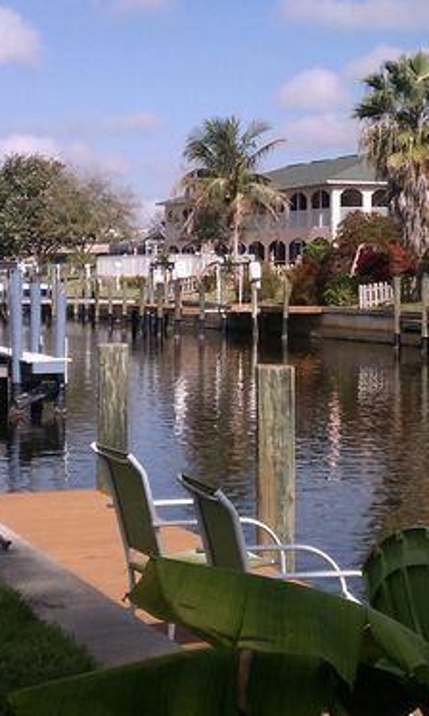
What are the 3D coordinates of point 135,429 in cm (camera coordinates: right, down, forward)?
(-154, 139, 2781)

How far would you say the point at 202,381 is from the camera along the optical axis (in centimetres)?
3910

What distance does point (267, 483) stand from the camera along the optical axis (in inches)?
446

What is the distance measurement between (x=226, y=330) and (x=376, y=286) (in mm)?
8589

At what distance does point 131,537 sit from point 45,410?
68.7 feet

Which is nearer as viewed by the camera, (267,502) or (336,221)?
(267,502)

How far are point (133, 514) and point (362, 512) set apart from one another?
1037cm

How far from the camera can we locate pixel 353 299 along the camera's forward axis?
2345 inches

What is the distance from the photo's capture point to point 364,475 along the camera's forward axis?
69.0ft

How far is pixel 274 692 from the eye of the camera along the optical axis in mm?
3579

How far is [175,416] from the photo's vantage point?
30080 millimetres

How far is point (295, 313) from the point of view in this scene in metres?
59.5

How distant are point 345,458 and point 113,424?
8.69m

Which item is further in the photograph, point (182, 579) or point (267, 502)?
point (267, 502)

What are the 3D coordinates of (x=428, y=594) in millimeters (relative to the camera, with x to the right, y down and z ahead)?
(606, 668, 4063)

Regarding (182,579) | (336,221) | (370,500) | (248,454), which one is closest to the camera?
(182,579)

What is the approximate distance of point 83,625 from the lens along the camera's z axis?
736 centimetres

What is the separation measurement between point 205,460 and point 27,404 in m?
5.46

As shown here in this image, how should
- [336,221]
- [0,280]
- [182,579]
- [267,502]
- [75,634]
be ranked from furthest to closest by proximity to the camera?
[336,221], [0,280], [267,502], [75,634], [182,579]

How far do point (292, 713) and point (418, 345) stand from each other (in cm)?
4595

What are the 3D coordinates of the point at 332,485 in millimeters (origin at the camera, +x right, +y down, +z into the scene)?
(1663, 1787, 20125)

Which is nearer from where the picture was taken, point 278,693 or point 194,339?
point 278,693

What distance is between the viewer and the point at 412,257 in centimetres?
5814
